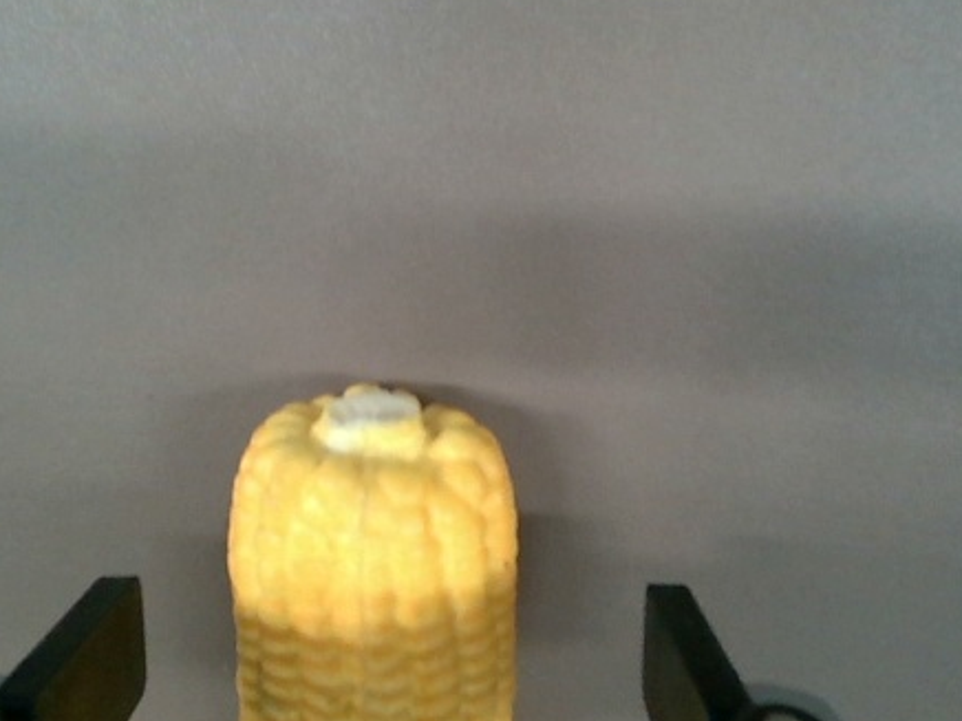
- How far left or right should I steer the arm to line up with the corn in cm?
- left: 0.3 cm
- vertical gripper-frame offset to the corn?
a. down: 2.5 cm b. up: 2.5 cm
- b
